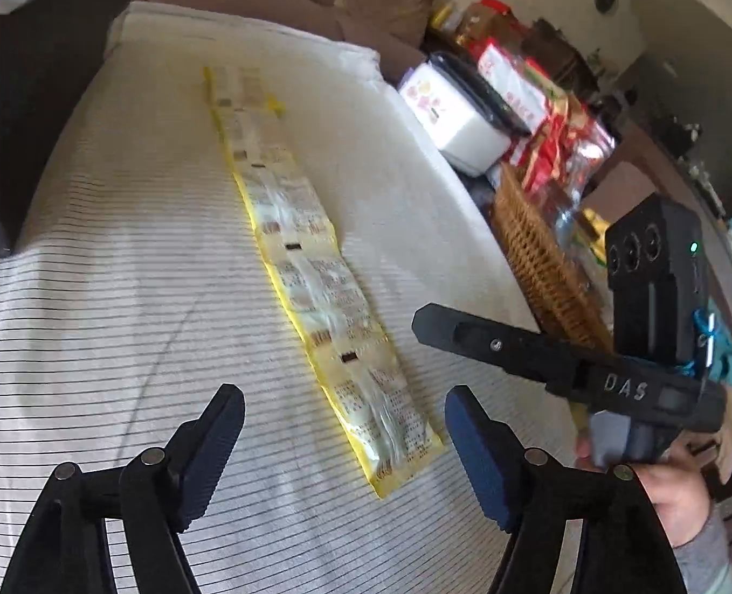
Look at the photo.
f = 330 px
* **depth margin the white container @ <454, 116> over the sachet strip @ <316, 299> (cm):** 19.7
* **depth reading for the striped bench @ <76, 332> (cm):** 10.4
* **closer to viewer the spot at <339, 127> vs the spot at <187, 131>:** spot at <187, 131>
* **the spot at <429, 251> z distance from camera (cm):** 29.0
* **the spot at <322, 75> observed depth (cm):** 40.1
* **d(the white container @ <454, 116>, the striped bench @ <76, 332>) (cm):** 45.7
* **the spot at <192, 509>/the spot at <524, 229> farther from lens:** spot at <524, 229>
